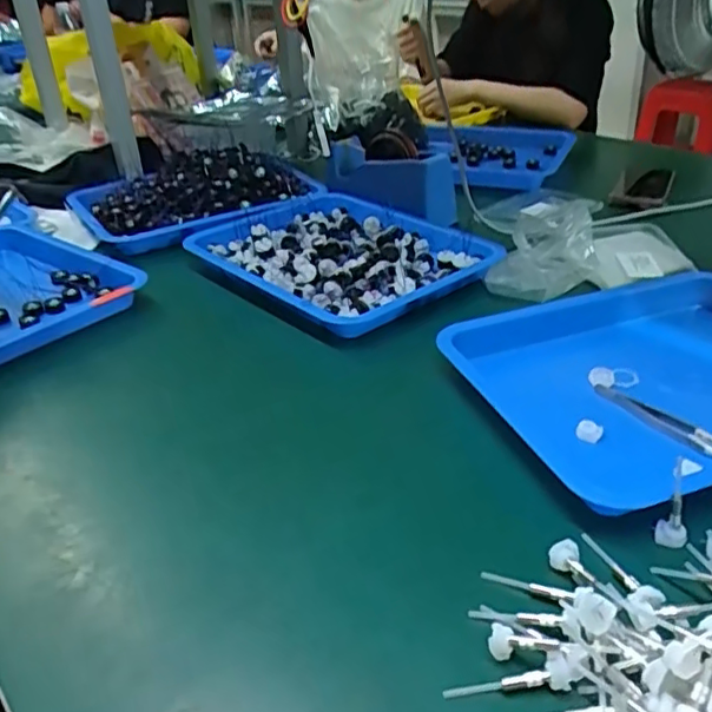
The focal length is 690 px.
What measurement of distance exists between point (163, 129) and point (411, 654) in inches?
36.20

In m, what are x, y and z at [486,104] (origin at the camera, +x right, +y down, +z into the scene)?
(0.266, -0.513, 1.416)

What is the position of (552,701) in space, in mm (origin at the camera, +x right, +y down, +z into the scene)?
(101, 178, 358)

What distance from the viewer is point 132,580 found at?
1.459ft

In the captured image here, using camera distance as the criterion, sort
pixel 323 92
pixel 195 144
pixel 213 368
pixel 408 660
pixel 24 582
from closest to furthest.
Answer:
1. pixel 408 660
2. pixel 24 582
3. pixel 213 368
4. pixel 195 144
5. pixel 323 92

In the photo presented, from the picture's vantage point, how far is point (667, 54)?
1202 millimetres

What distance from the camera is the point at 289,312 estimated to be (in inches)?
28.06

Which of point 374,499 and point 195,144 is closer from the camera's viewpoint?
point 374,499

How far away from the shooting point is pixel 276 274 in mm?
758

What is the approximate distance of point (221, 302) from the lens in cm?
76.0

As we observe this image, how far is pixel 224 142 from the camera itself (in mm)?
1070

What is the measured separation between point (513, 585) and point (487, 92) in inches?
46.02

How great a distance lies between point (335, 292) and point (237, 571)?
13.86 inches

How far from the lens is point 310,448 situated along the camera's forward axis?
54.6 centimetres

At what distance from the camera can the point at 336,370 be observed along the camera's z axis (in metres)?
0.650

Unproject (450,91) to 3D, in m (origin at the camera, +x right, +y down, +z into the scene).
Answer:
(0.187, -0.522, 1.370)

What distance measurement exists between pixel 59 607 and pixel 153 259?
1.737ft

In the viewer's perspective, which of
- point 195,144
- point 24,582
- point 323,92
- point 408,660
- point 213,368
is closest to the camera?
point 408,660

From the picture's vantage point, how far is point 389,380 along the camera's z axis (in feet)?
2.067

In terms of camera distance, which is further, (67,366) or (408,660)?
(67,366)

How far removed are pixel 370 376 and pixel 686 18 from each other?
95.2 centimetres

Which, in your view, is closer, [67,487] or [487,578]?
[487,578]

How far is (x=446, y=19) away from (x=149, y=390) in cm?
147.3
